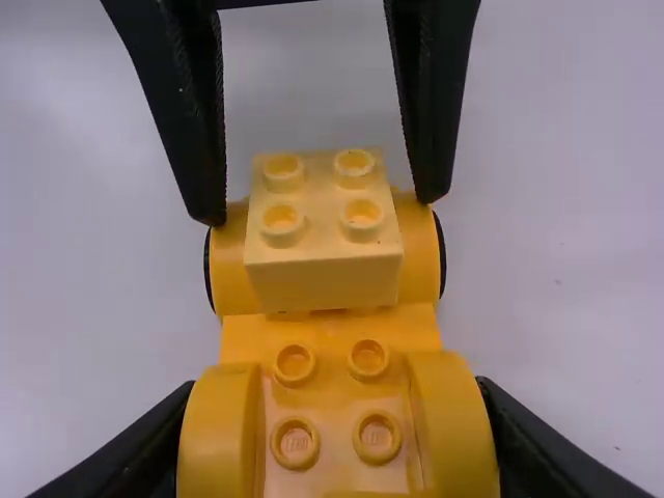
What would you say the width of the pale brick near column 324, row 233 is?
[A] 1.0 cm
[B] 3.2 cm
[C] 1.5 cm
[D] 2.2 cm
[B]
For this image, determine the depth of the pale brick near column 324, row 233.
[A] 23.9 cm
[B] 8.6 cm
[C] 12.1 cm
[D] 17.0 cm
[B]
